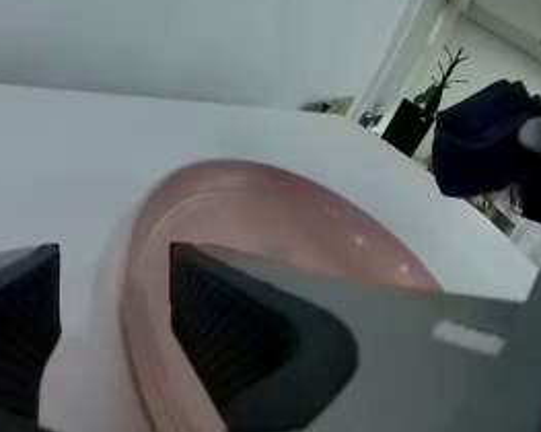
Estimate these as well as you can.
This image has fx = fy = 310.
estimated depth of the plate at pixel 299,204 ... 0.221 metres
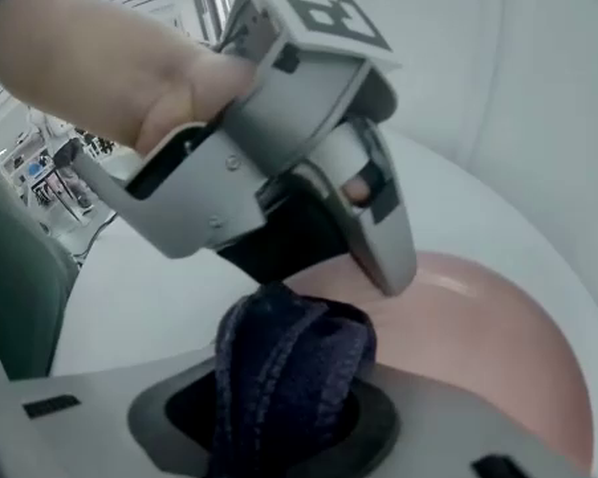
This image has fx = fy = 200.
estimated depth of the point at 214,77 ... 0.075 metres
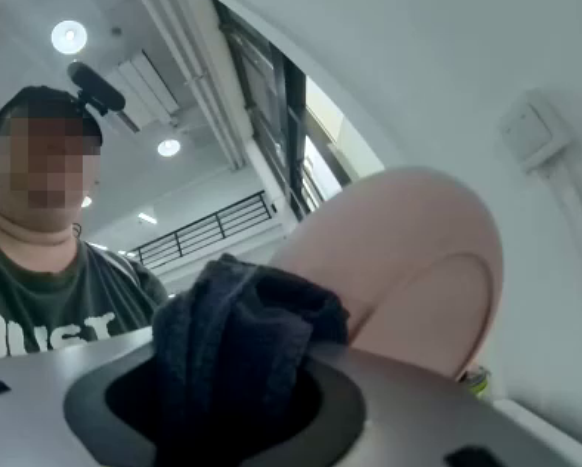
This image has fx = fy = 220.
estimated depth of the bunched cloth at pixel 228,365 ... 0.071 metres
